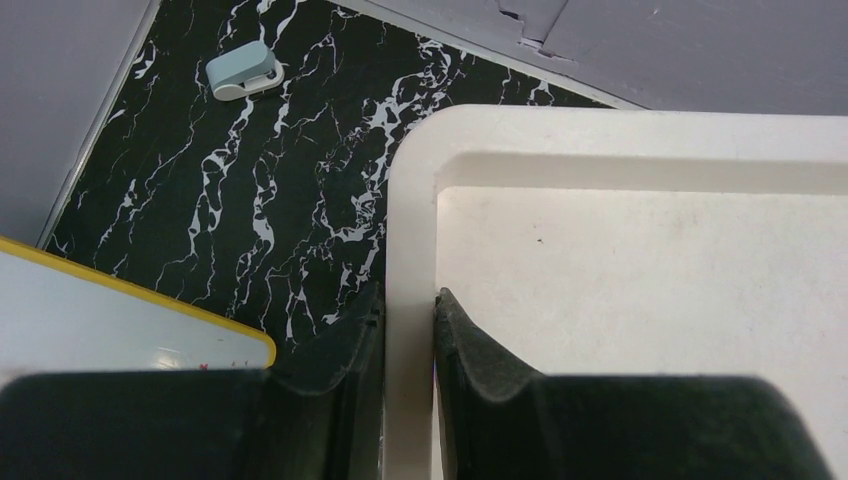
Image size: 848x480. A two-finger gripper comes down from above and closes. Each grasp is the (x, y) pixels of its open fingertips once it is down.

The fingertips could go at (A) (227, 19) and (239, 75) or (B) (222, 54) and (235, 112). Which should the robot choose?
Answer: B

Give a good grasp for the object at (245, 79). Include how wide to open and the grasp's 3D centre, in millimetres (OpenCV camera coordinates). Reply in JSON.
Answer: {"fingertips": [[225, 49], [243, 113]], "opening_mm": 66, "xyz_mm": [-170, -153, 402]}

